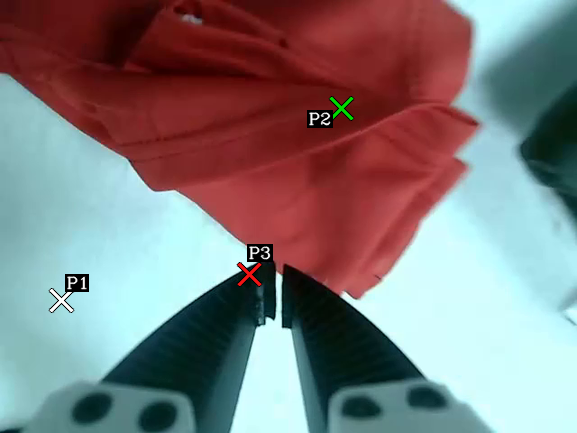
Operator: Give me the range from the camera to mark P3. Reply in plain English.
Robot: It's roughly 12.9 cm from the lens.
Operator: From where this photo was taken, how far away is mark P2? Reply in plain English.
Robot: Approximately 15.5 cm.
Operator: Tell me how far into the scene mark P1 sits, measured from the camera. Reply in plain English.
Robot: Depth: 19.8 cm.
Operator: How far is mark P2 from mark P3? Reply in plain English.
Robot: Close to 7.2 cm.
